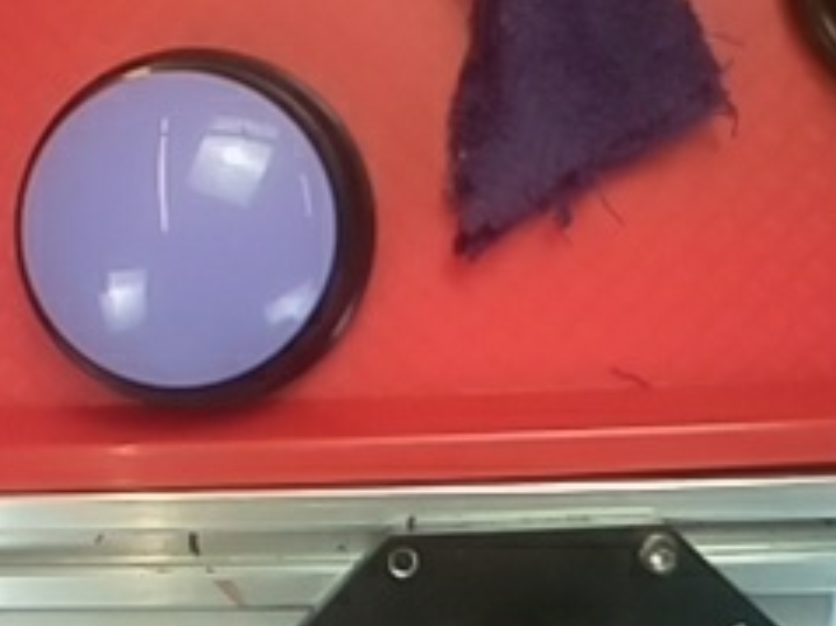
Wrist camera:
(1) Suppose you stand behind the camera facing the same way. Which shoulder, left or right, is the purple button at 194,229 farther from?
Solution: right
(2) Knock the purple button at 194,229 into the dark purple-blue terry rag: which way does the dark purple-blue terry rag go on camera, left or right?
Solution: right
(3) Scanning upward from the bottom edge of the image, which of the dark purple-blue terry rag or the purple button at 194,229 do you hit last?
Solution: the dark purple-blue terry rag
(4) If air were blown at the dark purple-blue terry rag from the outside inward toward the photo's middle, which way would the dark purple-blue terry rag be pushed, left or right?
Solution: left
